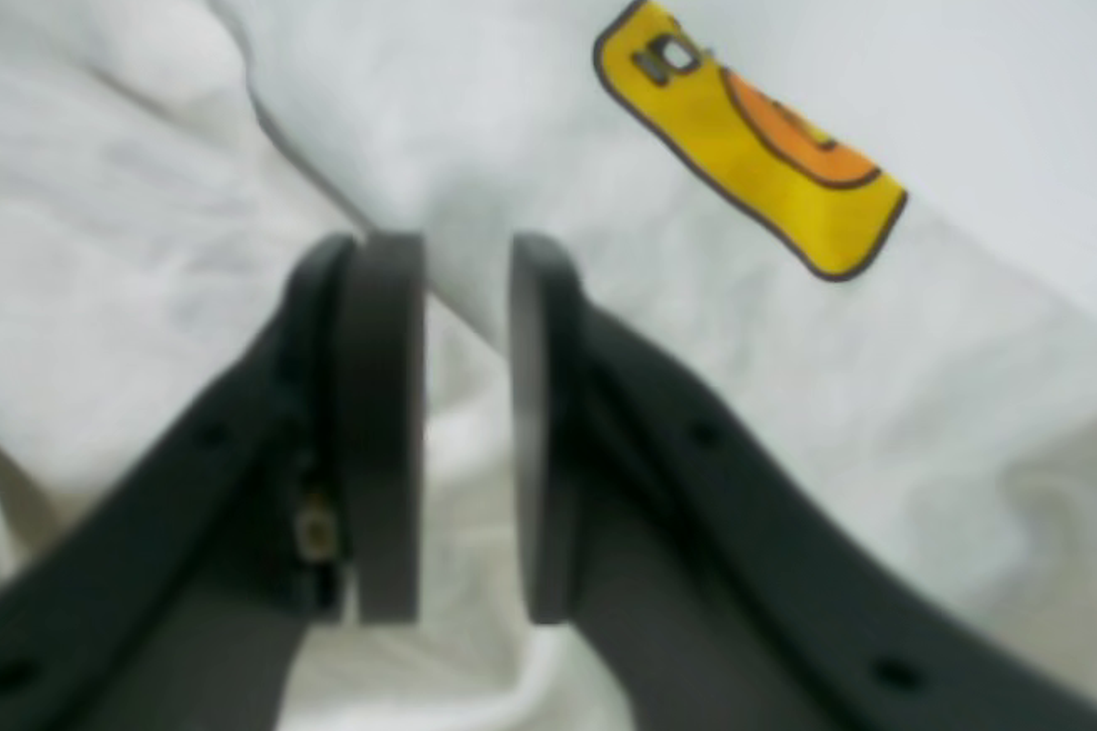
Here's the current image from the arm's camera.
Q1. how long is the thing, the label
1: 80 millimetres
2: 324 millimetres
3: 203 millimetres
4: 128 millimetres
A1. 1

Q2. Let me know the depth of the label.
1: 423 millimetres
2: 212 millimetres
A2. 2

